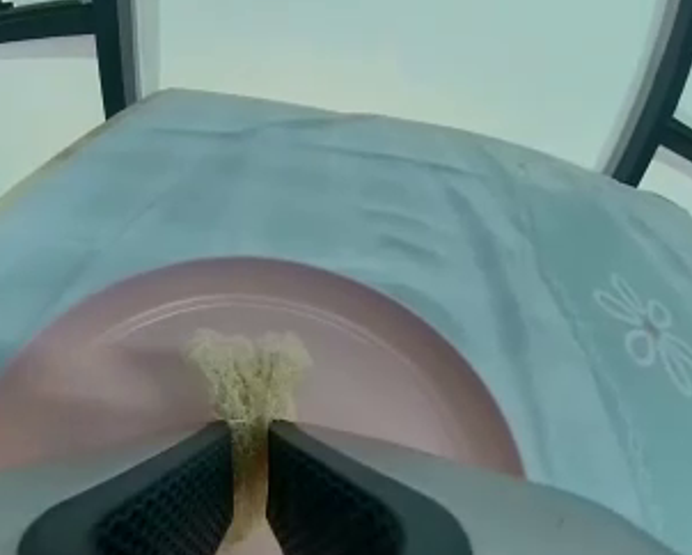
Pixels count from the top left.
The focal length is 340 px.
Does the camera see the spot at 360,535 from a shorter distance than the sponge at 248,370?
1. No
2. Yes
2.

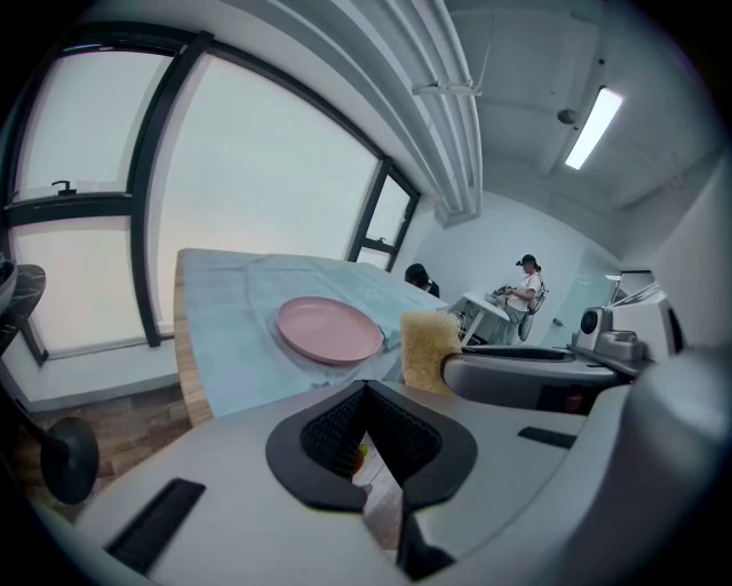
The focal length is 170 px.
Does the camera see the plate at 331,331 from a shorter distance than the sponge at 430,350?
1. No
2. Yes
1.

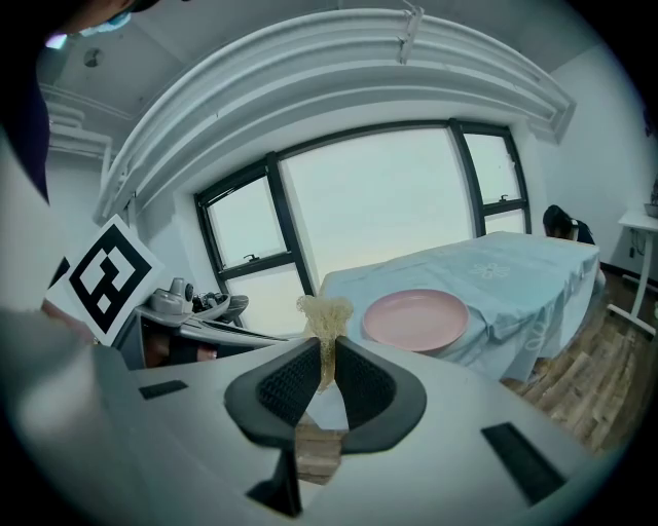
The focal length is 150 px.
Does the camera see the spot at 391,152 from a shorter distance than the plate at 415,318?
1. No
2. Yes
1.

